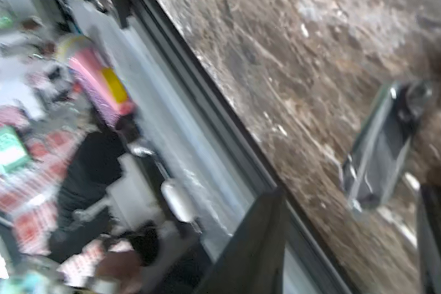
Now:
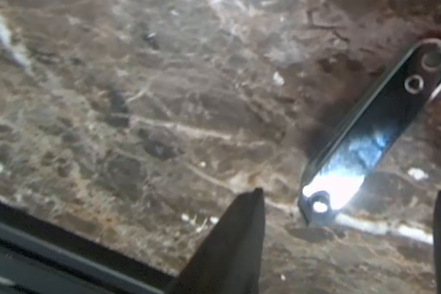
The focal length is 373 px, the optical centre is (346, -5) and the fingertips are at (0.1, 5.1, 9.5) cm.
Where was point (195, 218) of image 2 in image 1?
[270, 119]
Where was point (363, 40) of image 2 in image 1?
[358, 20]
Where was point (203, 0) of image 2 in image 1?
out of view
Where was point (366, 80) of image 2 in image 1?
[364, 63]
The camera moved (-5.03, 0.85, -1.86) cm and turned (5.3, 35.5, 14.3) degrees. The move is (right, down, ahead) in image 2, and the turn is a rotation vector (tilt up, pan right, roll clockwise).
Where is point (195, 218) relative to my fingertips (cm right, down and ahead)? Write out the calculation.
Same point in image 1: (270, 119)
Lens distortion: small
Without the rotation = (270, 119) rotated by (-5.3, -35.5, -14.3) degrees = (1, 278)
Parallax in x = 1 - 195 = -194 px
Pixels from centre = 1 - 346 = -345 px
Depth = (focal length * move right - pixels from centre * move ahead) / parallax = (373 * (-5.03) - (-345) * (-1.86)) / (-194) = (-1876.19 - 641.7) / (-194) = -2517.89 / (-194) = 13.0 cm
Right of the camera ~ -5.3 cm
Down from the camera ~ 7.2 cm
From the fingertips = (right, down, depth) - fingertips = (-5.3, 7.2, 13.0) - (0.1, 5.1, 9.5) = (-5.4, 2.1, 3.5) cm
Between the fingers? no
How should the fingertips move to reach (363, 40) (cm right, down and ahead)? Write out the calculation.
Same point in image 1: (358, 20)
Lens distortion: small
Without the rotation = (358, 20) rotated by (-5.3, -35.5, -14.3) degrees = (112, 93)
Parallax in x = 112 - 363 = -251 px
Pixels from centre = 112 - 346 = -234 px
Depth = (focal length * move right - pixels from centre * move ahead) / parallax = (373 * (-5.03) - (-234) * (-1.86)) / (-251) = (-1876.19 - 435.24) / (-251) = -2311.43 / (-251) = 9.2 cm
Right of the camera = (x - centre x) * depth / focal length = (363 - 346) * 9.2 / 373 = 0.4 cm
Down from the camera = (y - centre y) * depth / focal length = (40 - (-5)) * 9.2 / 373 = 1.1 cm
From the fingertips = (right, down, depth) - fingertips = (0.4, 1.1, 9.2) - (0.1, 5.1, 9.5) = (0.3, -4.0, -0.3) cm
Between the fingers? no
